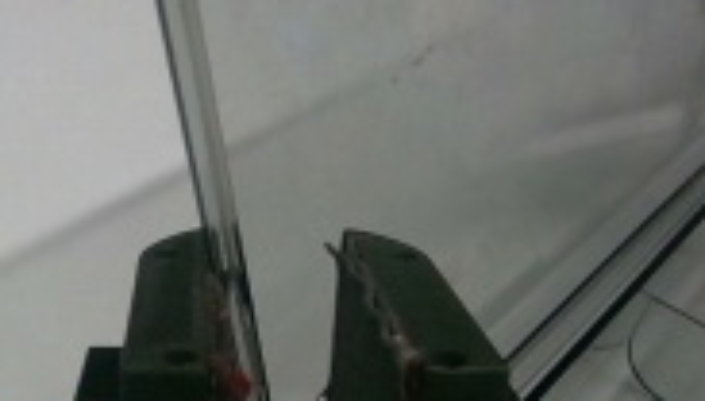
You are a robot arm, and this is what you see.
Depth estimate for point (125,136), please. That's 260 millimetres.
Which is closer to the camera if you compare point (310,82) and point (522,167)? Point (310,82) is nearer the lens.
Is point (71,329) less than 82 millimetres out from the lens? No
What is the true 3D distance from point (275,75) to point (121,55)? 216 millimetres
Say how far point (522,167) is from point (117,1). Best guess: 220 millimetres.
